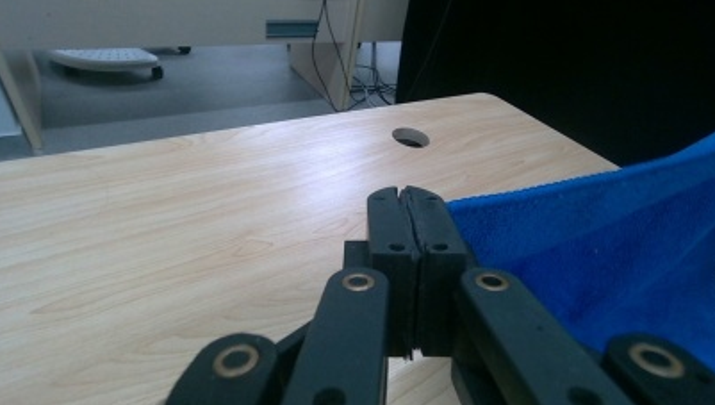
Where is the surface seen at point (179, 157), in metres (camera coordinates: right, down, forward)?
(-0.178, -0.044, 0.386)

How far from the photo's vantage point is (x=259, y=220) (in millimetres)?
336

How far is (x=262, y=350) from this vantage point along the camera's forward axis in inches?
2.41

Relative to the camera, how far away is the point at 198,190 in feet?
1.16

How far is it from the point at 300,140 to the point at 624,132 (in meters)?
0.97

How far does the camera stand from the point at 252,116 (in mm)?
1630

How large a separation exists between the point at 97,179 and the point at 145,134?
121.2 cm

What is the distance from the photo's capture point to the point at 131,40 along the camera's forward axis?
1234mm

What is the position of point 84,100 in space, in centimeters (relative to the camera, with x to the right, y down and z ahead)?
(-106.7, -39.8, 151.1)

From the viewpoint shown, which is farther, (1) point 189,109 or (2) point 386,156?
(1) point 189,109

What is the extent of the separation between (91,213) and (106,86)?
1.64 metres

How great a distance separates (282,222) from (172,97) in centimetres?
155.4

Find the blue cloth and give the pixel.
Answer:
[598,252]

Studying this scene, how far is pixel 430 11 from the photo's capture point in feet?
4.55

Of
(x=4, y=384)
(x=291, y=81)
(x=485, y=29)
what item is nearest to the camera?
(x=4, y=384)

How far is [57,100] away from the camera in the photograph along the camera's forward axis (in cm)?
148.1

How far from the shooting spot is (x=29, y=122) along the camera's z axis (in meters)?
1.20

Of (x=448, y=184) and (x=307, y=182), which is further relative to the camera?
(x=448, y=184)
